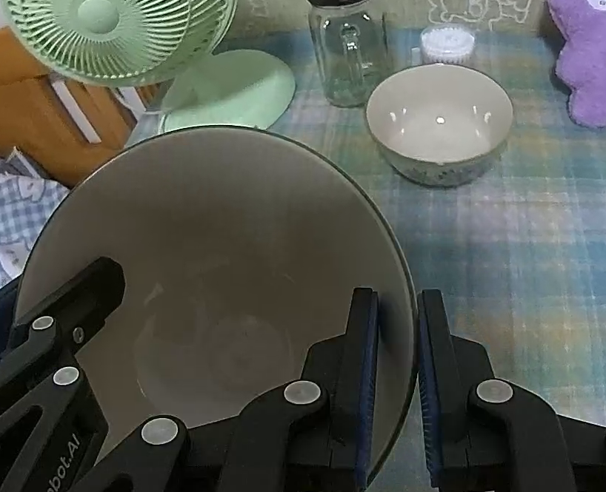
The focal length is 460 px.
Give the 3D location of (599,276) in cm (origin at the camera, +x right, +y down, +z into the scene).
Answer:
(23.1, 3.0, 30.5)

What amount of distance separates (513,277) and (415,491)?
17.8 centimetres

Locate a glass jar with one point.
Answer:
[344,43]

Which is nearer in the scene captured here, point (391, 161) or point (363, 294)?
point (363, 294)

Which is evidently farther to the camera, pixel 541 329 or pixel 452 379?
pixel 541 329

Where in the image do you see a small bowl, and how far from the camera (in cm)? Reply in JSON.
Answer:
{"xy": [440, 124], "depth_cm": 38.8}

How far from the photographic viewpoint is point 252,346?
0.542 feet

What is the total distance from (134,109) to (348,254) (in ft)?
2.355

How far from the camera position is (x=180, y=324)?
0.548 ft

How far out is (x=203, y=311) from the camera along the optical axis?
0.552 ft

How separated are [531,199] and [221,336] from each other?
30.5 cm

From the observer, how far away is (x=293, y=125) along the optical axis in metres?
0.473

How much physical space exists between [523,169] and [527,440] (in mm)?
369

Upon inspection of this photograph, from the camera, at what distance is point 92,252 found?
0.486ft

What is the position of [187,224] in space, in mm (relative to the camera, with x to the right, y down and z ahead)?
(-41, -7, 159)

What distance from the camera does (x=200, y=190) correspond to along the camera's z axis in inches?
5.95

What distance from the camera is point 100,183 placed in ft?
0.460

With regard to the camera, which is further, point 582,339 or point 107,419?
point 582,339

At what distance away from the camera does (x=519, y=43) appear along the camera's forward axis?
0.456 metres
